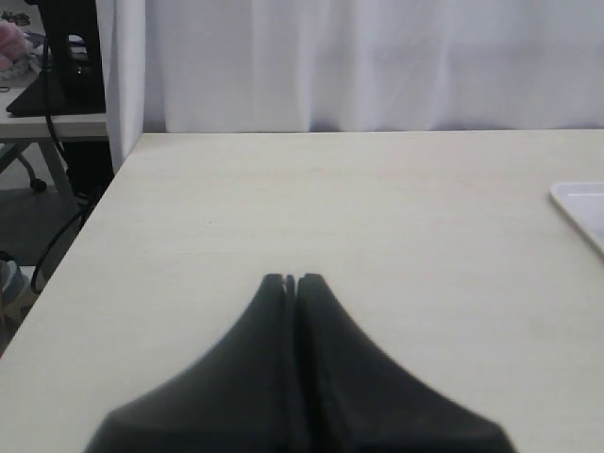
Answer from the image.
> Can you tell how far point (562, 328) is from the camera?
About 365 mm.
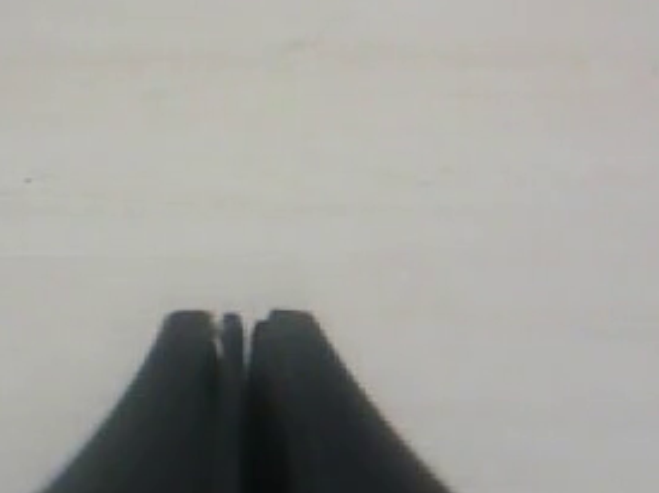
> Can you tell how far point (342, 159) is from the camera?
About 501 mm.
